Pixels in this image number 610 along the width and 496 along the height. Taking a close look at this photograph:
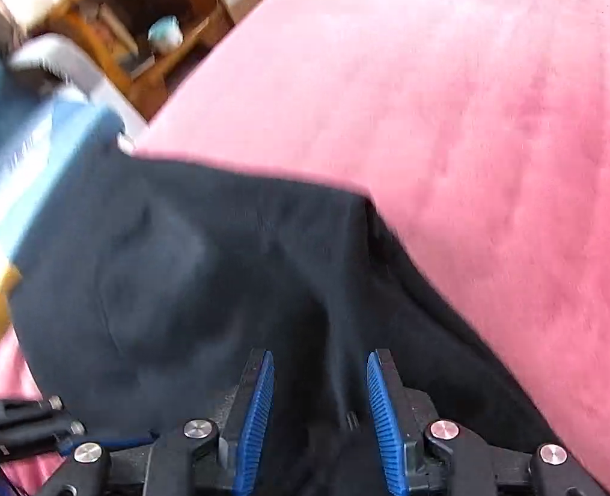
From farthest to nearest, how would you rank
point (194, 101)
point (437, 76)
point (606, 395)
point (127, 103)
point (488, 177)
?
point (127, 103) > point (194, 101) > point (437, 76) > point (488, 177) > point (606, 395)

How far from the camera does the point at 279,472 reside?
0.471 feet

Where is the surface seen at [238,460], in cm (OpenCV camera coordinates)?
(-1.4, 4.3, 6.5)

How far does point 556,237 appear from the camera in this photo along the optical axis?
0.607ft

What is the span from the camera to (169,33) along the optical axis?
1.045 metres

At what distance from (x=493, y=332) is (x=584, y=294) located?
0.064 metres

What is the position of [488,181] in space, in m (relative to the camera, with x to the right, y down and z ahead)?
(0.119, -0.044, 0.217)

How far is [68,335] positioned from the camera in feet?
0.683

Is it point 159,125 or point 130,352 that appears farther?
point 159,125

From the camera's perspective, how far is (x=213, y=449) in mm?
69

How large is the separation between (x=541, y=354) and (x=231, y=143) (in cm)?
28.0

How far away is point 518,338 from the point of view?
16.8 centimetres

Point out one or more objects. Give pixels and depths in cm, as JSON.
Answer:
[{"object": "pants", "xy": [213, 299], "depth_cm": 18.8}]

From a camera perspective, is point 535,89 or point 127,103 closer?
point 535,89

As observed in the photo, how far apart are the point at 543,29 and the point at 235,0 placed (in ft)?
4.488

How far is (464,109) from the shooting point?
24.7 cm

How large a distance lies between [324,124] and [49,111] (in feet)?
3.227

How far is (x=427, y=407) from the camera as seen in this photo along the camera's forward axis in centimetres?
8.0
